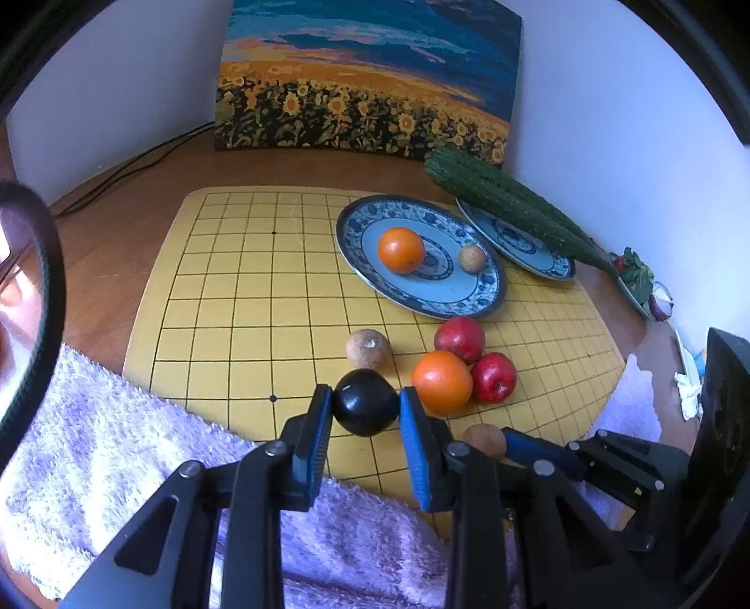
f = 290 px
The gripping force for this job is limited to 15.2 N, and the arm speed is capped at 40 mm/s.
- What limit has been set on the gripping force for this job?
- The gripping force is limited to 15.2 N.
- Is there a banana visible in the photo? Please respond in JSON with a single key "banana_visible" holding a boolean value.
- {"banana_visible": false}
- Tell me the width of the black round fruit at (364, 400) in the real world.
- 2.8 cm.
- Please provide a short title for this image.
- Robot Gripper Among Tabletop Produce
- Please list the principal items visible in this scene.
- Gripper, dark ball, orange and red fruits, round brown objects, patterned plates, long green vegetables, grid board, fluffy cloth, sunflower picture
